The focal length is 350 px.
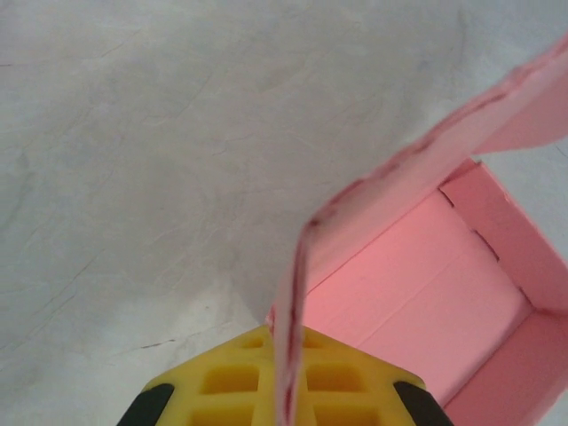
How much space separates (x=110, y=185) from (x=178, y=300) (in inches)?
3.24

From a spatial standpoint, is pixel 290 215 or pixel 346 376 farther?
pixel 290 215

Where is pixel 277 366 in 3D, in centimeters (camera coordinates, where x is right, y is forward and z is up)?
(0.0, 6.8, -3.0)

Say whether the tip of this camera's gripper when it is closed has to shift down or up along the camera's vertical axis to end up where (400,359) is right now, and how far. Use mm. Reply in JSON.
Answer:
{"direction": "down", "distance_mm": 49}

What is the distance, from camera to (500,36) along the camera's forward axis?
0.293 m

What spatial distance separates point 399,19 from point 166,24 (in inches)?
7.30

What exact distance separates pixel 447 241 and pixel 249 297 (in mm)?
132

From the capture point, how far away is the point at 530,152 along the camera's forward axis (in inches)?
10.29

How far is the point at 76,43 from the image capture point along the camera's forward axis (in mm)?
237

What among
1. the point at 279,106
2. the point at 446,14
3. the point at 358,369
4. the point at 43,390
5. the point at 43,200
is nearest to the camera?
the point at 358,369

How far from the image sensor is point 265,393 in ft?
0.197

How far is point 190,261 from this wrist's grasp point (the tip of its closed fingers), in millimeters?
124

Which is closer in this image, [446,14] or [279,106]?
[279,106]

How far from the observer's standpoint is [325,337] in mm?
82

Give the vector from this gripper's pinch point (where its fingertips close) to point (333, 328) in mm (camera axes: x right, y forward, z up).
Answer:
(31, 108, -31)

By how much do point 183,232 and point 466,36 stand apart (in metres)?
0.278

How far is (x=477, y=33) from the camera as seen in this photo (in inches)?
11.46

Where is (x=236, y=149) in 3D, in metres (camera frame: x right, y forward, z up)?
(-0.028, 0.230, 0.042)

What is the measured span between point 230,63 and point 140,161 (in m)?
0.097

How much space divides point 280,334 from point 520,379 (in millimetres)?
180

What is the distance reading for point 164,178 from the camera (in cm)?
21.7

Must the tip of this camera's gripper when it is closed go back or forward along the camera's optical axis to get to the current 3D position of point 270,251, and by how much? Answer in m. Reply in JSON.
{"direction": "forward", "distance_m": 0.120}

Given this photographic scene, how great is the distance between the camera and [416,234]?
224mm

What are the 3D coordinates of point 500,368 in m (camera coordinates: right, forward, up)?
(0.128, 0.199, -0.089)

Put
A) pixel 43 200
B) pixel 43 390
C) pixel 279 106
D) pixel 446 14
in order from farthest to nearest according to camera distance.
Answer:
pixel 446 14, pixel 279 106, pixel 43 200, pixel 43 390

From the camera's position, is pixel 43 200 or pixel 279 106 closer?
pixel 43 200

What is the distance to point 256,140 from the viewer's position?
23.4 cm
